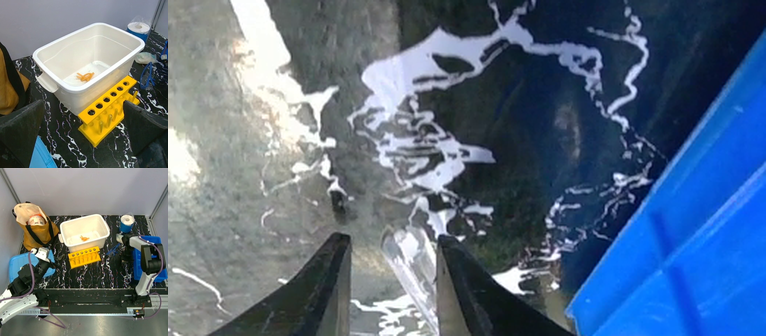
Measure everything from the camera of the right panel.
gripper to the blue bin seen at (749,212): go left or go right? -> Right
